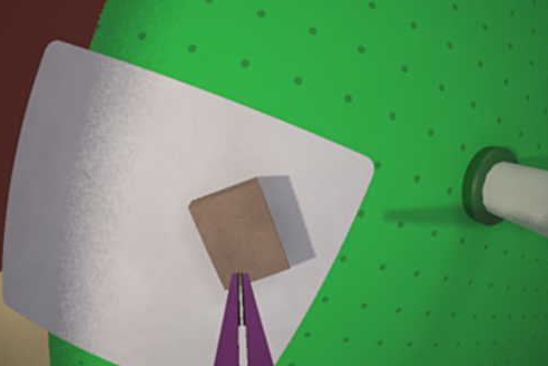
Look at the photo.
> How should the TCP move, along its own three axes, to reach point (131, 333)? Give it in centimeters. Leave out the unit. Count left and up and forward as positive.
[+11.9, -14.5, +10.3]
> How far ahead of the fingertips, along the gripper's axis, is the box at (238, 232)? Give it in centimeters. Leave out the unit.
8.6
